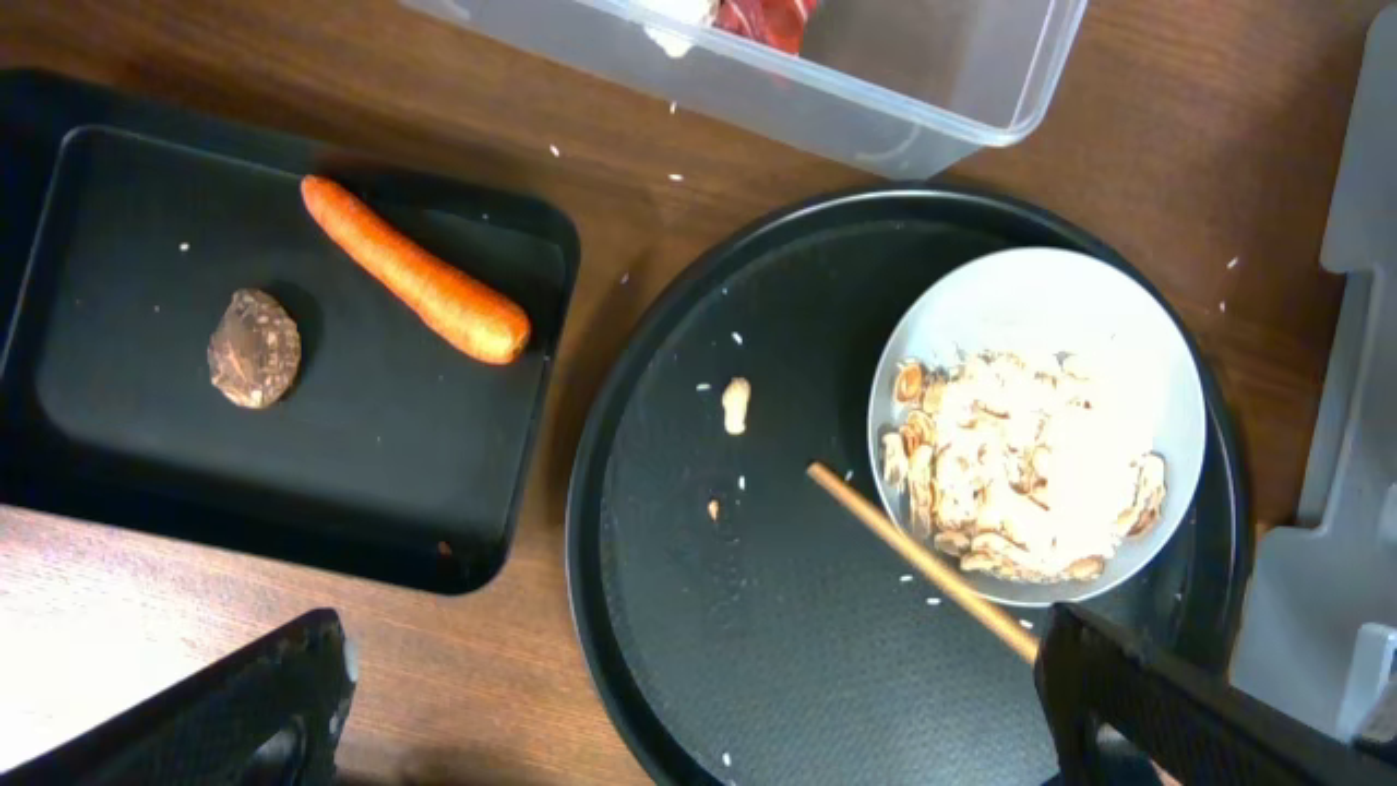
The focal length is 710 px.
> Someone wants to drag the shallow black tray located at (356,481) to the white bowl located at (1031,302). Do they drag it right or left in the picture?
right
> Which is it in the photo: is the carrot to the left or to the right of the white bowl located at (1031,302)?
left
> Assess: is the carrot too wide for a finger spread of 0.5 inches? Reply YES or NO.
YES
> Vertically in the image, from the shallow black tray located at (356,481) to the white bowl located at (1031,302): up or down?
up
